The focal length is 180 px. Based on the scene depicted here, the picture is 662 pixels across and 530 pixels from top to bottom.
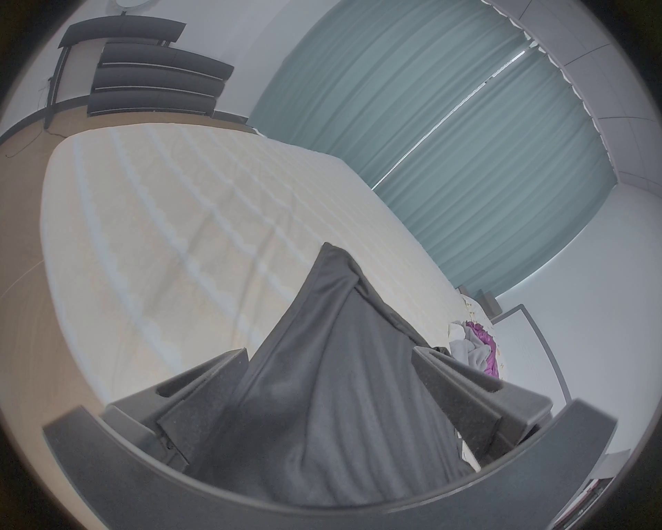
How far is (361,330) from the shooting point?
0.294 meters

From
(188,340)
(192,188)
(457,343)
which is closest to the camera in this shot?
(188,340)

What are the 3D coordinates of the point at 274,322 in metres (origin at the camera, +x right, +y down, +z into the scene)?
(-0.069, 0.071, 0.210)

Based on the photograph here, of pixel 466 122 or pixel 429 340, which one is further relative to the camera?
pixel 466 122

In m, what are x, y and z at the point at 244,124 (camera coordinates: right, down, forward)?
(-1.025, -1.677, 1.662)

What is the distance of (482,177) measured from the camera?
112.3 cm

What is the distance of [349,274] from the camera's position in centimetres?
35.1

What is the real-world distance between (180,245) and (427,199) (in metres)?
1.688

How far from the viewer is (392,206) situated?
5.044 ft

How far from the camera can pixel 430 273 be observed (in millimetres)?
937

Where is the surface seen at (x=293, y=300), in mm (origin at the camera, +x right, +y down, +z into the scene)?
(-51, 50, 246)

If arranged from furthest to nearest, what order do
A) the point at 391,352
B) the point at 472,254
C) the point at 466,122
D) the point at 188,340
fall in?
the point at 472,254 → the point at 466,122 → the point at 391,352 → the point at 188,340

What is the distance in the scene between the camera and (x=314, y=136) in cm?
150.9

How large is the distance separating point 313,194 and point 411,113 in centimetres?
142.8

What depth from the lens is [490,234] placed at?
4.232 feet

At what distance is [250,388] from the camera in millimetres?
143

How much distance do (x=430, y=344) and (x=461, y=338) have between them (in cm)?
27.5

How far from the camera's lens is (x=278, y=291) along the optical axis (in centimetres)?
24.0

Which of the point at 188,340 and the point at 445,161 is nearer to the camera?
the point at 188,340

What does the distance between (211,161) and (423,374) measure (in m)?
0.447

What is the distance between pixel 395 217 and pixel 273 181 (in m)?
1.015

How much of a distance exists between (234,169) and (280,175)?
0.142 meters
